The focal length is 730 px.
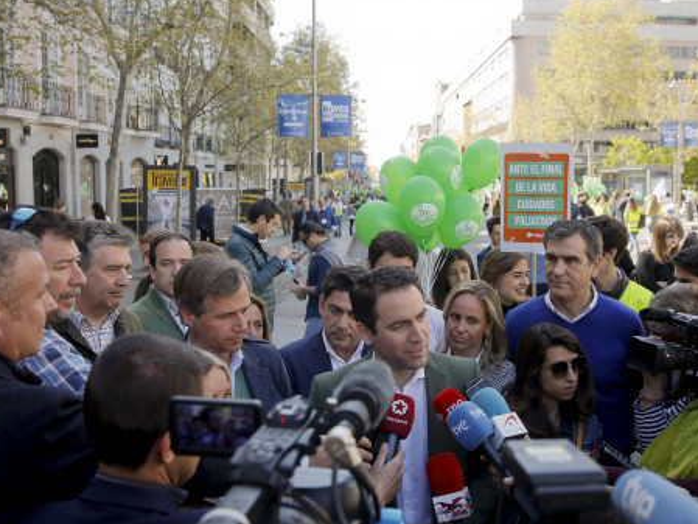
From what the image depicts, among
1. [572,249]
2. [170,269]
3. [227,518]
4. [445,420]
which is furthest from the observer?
[170,269]

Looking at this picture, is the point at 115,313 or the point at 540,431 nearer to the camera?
the point at 540,431

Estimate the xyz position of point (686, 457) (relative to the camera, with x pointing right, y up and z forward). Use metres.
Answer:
(1.41, -0.82, 2.95)

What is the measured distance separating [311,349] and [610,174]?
5144 cm

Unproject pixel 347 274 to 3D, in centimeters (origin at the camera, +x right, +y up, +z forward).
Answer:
(-1, -7, 433)

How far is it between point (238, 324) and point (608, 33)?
50.0 m

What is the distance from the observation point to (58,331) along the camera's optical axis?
11.5ft

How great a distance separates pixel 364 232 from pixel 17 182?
22.7m

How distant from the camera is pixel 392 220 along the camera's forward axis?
776 cm

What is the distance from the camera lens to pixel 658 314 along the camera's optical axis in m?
3.43

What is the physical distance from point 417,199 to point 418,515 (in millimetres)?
4796

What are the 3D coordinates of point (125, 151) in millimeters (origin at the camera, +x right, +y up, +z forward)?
(-10770, 5336, 36093)

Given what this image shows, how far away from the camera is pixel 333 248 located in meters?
7.39

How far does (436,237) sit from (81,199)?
27306 millimetres

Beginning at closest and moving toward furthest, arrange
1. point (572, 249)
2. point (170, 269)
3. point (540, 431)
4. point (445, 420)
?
point (445, 420)
point (540, 431)
point (572, 249)
point (170, 269)

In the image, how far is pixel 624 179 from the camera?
4668 cm

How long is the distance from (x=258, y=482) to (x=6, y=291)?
129 cm

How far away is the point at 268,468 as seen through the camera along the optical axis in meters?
1.27

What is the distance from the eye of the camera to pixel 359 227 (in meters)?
7.94

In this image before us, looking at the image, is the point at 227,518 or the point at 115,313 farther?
the point at 115,313

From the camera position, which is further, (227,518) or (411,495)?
(411,495)

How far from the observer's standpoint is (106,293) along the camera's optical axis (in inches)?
154

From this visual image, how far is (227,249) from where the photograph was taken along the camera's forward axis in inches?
291
